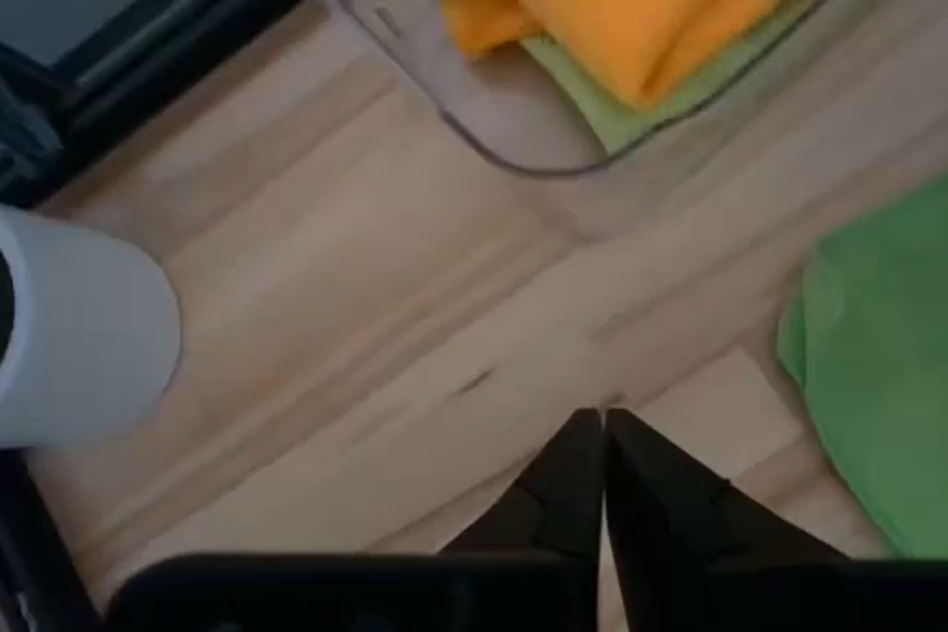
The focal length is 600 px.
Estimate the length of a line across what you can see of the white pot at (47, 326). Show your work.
Real size ≈ 9.3 cm
Opposite edges: (67, 223), (67, 441)
Size in pixels = 441 − 223 = 218 px
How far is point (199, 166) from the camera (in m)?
0.292
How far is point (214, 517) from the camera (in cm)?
27.2
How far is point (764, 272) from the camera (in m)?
0.246
